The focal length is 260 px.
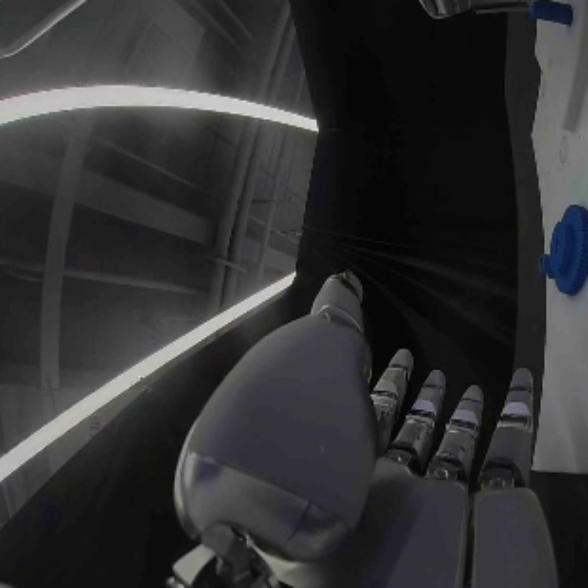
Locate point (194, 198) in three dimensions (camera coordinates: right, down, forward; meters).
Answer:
(-0.936, -0.708, 2.263)

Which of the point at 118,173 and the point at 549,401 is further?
the point at 118,173

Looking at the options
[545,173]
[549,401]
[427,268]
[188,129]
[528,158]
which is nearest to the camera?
[549,401]

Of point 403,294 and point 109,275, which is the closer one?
point 403,294

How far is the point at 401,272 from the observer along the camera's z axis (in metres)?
1.059

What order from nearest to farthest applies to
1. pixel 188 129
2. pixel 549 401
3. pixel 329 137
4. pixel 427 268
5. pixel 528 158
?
pixel 549 401 < pixel 528 158 < pixel 427 268 < pixel 329 137 < pixel 188 129

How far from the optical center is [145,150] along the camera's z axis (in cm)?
184.4

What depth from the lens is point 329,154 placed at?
1.535m

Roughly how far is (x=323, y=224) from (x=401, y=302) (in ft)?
2.101

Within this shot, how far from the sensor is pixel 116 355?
2003 millimetres

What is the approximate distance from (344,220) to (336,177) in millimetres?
258

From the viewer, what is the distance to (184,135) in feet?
6.744

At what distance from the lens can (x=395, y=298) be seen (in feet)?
3.399

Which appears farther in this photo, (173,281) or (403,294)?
(173,281)

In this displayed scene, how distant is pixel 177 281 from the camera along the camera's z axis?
2.268 meters

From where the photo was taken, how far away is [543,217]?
0.200m

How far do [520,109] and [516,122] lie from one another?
35 millimetres

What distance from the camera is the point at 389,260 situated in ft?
3.663

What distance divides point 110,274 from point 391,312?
6.760 ft

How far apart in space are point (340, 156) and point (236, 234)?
44.72 inches

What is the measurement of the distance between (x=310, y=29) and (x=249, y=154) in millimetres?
1189

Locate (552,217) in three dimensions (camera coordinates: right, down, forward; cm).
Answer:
(26.4, -6.8, 17.4)

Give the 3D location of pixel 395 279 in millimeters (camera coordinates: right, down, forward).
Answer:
(444, -53, 1067)
